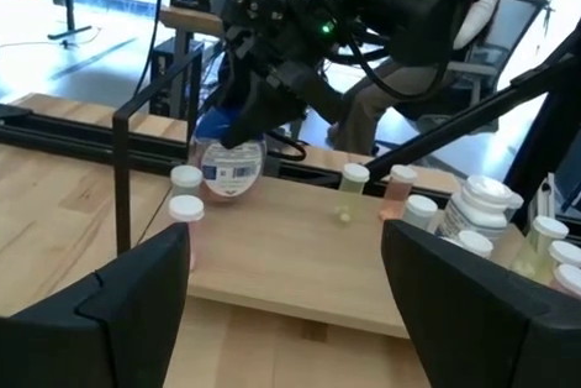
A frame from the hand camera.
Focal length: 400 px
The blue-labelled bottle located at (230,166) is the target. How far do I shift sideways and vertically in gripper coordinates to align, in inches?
left by 1.2; down by 2.8
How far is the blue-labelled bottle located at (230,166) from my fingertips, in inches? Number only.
10.7
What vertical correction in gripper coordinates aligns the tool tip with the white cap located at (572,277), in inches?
down by 4.8
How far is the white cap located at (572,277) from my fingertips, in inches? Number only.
12.0
